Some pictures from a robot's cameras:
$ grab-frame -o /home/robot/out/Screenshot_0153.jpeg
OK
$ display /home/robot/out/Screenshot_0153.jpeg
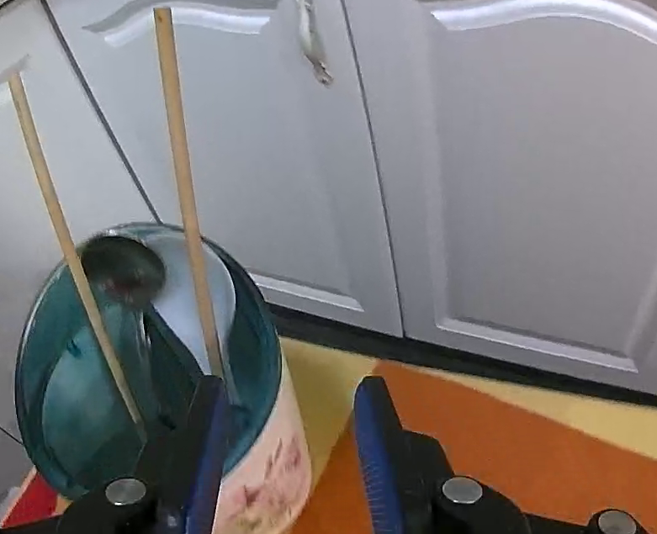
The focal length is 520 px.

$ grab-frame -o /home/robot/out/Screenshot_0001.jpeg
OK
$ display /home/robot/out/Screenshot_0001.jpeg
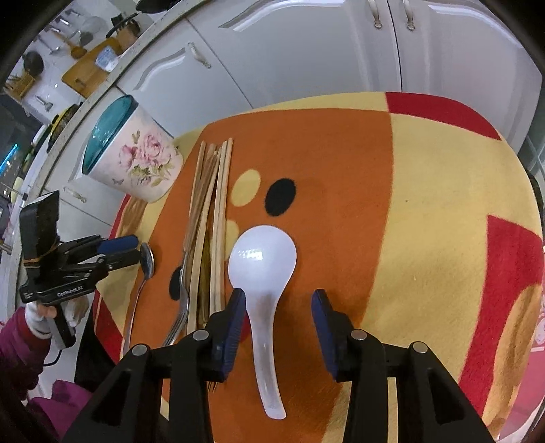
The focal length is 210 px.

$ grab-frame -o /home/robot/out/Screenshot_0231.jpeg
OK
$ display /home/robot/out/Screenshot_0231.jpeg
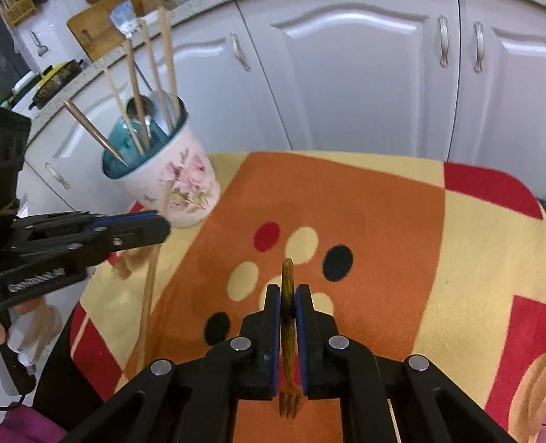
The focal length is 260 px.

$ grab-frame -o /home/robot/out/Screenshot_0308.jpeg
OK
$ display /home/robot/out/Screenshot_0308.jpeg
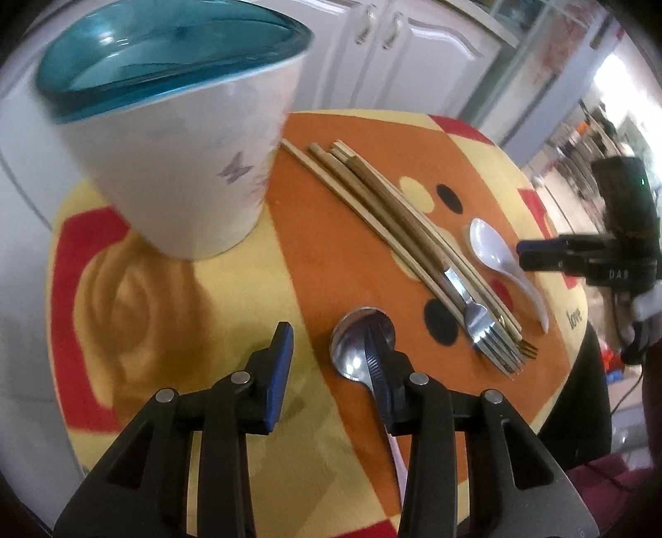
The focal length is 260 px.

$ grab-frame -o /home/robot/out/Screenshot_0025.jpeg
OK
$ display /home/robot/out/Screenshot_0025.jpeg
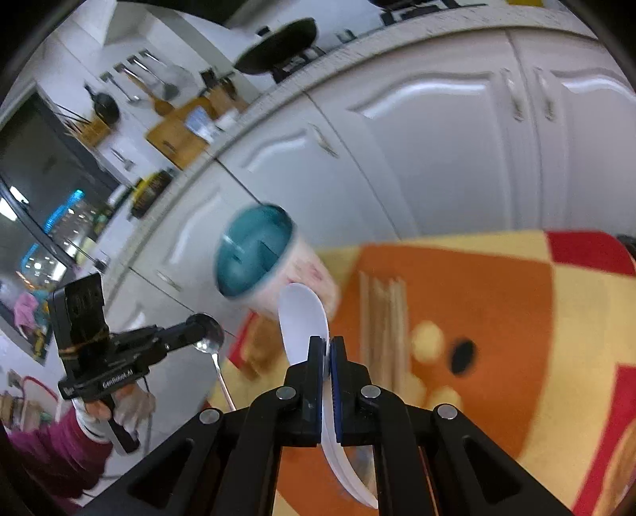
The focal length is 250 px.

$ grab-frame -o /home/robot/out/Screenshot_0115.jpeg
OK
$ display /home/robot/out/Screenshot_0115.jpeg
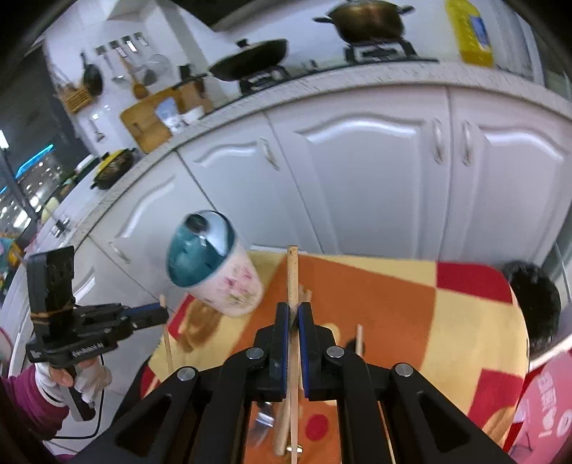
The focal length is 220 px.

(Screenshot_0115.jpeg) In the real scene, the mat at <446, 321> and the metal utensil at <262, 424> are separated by twenty-seven centimetres, point to point.
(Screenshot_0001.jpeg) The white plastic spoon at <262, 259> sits fifteen centimetres from the camera.
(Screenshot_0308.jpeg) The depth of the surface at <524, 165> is fifty-eight centimetres.
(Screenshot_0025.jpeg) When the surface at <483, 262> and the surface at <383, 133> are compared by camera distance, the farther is the surface at <383, 133>.
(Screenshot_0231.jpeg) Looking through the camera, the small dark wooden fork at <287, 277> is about thirteen centimetres away.
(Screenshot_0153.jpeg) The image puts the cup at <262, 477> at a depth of nineteen centimetres.
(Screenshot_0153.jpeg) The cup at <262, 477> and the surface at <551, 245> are forty-nine centimetres apart.
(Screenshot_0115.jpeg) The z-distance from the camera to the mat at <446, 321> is twenty-two centimetres.
